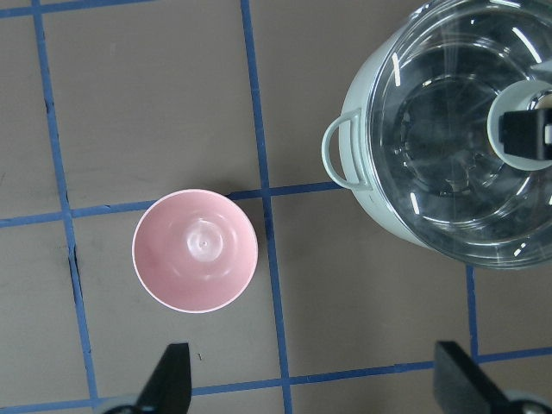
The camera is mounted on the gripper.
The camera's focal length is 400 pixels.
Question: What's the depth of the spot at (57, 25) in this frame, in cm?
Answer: The spot at (57, 25) sits about 45.9 centimeters away.

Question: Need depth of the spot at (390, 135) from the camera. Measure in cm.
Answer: The spot at (390, 135) sits about 42.4 centimeters away.

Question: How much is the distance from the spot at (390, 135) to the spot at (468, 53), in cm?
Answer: Looks like 11.0 centimeters.

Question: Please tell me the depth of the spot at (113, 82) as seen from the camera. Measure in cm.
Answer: 46.6 centimeters, roughly.

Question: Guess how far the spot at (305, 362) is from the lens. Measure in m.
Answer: It's roughly 0.499 meters from the lens.

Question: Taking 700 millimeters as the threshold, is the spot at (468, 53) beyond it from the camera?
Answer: no

